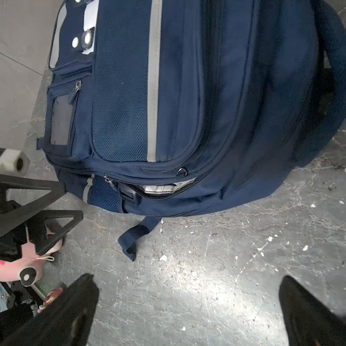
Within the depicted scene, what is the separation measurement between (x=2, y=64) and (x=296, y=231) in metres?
0.735

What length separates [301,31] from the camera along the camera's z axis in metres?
0.153

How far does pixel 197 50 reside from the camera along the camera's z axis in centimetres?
15.2

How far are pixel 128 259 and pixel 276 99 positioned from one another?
0.304 metres

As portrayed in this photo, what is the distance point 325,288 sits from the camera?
7.69 inches

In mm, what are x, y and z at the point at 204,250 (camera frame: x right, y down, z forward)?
(45, 100, 267)

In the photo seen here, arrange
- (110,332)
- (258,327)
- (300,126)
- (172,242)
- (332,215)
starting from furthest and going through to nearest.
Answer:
(110,332)
(172,242)
(258,327)
(332,215)
(300,126)

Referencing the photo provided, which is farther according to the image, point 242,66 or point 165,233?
point 165,233

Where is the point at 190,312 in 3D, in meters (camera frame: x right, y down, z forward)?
(0.025, 0.181, 0.268)

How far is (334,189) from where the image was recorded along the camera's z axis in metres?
0.199

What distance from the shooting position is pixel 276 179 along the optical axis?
0.699ft

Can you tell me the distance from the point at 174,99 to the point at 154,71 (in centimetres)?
3.6

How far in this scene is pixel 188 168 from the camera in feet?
0.579

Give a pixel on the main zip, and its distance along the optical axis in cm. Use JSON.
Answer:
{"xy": [171, 189], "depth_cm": 21.0}

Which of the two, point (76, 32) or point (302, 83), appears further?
point (76, 32)

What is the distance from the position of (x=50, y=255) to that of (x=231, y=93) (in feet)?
1.540

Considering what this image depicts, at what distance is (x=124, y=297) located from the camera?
32.7 cm

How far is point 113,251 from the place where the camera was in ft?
1.142
